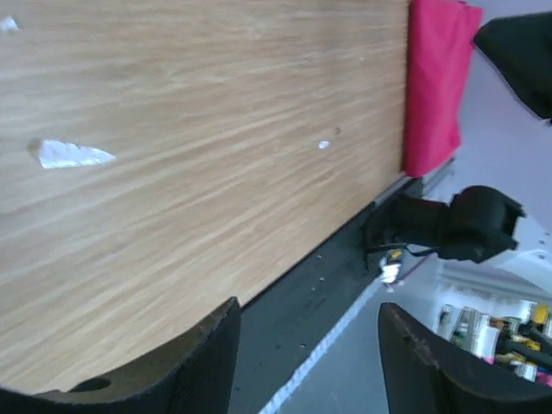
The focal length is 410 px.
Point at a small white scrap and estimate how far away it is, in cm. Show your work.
Pixel: (55, 154)
Edge pixels: (39, 154), (112, 154)
Size in the image = 112 - 39 = 73 px
Actual size ~ 3.2 cm
Distance from the camera = focal length * actual size / size in the image = 410 * 3.2 / 73 = 18.0 cm
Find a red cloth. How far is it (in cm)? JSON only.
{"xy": [443, 25], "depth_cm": 50.1}
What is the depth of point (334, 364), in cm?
48.9
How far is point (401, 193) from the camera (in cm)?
55.5
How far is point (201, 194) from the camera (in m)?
0.261
